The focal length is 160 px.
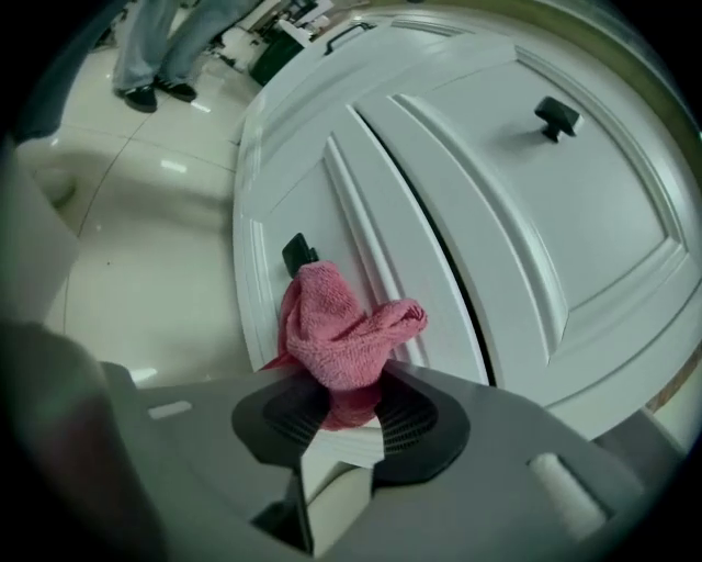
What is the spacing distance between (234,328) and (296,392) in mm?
364

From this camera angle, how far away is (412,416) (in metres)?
0.064

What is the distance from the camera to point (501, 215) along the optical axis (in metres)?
0.066

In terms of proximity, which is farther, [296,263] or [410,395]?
[296,263]

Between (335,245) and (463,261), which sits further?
(335,245)

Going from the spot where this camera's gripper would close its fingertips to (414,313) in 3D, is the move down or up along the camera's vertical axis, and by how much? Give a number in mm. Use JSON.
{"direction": "up", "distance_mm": 31}

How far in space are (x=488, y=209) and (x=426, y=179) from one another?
4.1 centimetres

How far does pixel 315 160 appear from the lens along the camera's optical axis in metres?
0.147

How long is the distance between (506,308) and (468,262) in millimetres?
30

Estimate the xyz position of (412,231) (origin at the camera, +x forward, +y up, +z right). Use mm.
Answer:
(90, 27, 35)

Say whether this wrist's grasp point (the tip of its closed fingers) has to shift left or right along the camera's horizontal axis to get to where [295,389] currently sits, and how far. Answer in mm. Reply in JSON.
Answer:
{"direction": "left", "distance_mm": 20}

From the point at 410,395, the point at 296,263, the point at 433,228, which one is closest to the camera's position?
the point at 410,395

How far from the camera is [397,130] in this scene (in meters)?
0.098

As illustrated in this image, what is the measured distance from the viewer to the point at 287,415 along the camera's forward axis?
61mm

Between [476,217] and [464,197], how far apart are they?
0.014 metres

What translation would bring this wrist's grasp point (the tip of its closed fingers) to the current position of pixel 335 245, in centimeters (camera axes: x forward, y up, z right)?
(2.3, 7.9, -0.7)

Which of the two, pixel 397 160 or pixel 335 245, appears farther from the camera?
pixel 335 245

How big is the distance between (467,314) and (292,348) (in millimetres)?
95

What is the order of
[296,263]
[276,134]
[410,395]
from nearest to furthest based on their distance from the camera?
[410,395] → [296,263] → [276,134]

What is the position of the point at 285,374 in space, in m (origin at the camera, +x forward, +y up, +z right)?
(0.073, -0.049, -0.034)

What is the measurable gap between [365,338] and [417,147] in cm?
12.6

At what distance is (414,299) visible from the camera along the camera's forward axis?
8.9 cm

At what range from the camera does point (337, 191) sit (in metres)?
0.128

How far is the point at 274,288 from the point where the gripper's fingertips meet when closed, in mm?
118

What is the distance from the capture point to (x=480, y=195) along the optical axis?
0.071m

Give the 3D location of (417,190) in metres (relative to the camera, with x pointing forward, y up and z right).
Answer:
(0.092, 0.054, 0.040)

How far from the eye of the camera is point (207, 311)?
0.300 meters
